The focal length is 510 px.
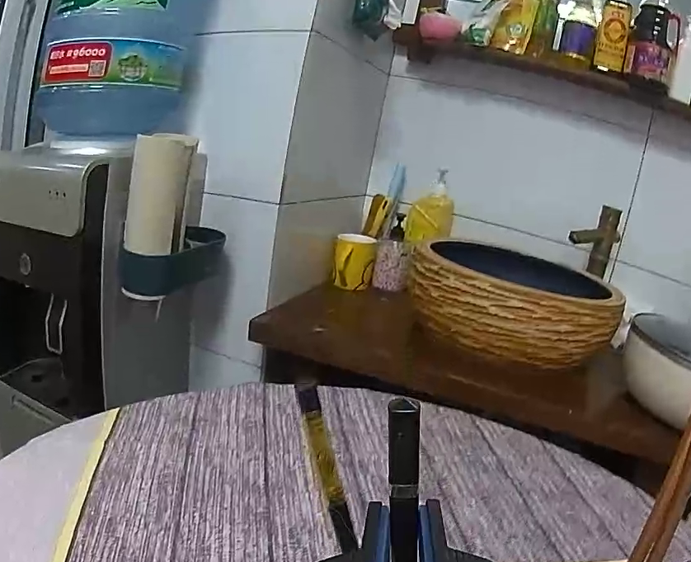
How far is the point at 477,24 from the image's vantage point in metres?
0.943

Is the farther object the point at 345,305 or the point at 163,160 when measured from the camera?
the point at 345,305

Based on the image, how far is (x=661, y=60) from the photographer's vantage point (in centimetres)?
79.0

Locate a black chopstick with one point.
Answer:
(404,461)

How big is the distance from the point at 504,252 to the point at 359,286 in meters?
0.306

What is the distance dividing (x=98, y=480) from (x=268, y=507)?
0.156 meters

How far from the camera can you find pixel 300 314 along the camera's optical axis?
0.870 metres

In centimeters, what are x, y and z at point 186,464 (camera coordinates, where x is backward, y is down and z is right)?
(-42.7, 16.1, -15.0)

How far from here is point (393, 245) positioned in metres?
1.043

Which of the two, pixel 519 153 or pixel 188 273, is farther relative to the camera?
pixel 519 153

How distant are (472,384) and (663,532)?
53.6cm

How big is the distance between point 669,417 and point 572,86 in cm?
72.9

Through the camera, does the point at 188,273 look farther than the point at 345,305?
No

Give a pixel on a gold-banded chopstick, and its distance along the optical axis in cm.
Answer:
[326, 461], 15.2 cm

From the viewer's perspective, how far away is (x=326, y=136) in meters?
0.930

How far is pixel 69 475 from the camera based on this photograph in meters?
0.379

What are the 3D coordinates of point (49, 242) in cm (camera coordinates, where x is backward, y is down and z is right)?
(-66.2, -7.8, -43.8)

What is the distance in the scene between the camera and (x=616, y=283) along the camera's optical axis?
1012 mm

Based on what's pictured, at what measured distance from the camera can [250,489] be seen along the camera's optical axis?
0.411 metres
